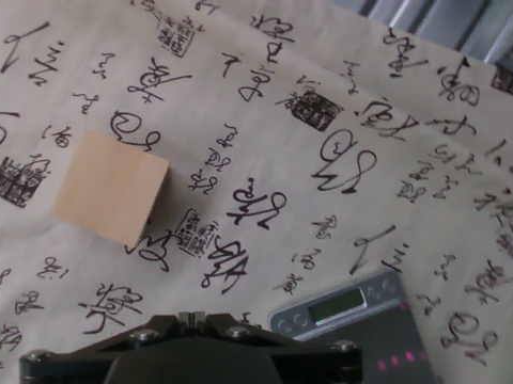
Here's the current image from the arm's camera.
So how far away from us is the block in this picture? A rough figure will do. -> 314 mm
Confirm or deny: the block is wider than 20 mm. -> Yes
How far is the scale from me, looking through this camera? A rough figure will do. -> 352 mm
